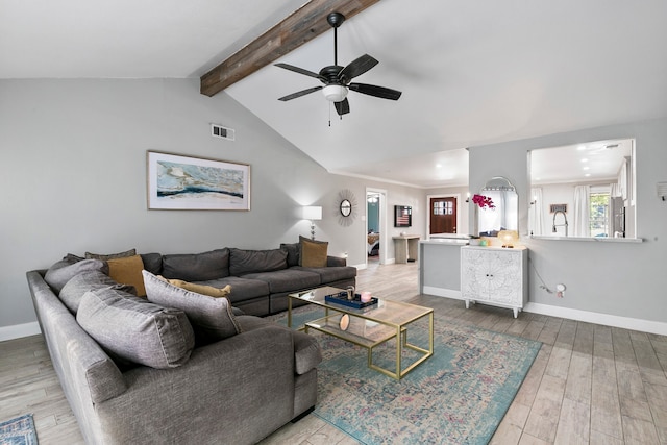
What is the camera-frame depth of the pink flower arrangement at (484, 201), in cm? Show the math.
Edges: (471, 198), (495, 206)
Actual size parallel to the image plane ≈ 35.1 cm
Size in the image = √((495 − 471)² + (206 − 198)²) = 25 px
Focal length ≈ 320 px
Distance = focal length × actual size ÷ size in the image = 320 × 35.1 ÷ 25 = 449.3 cm
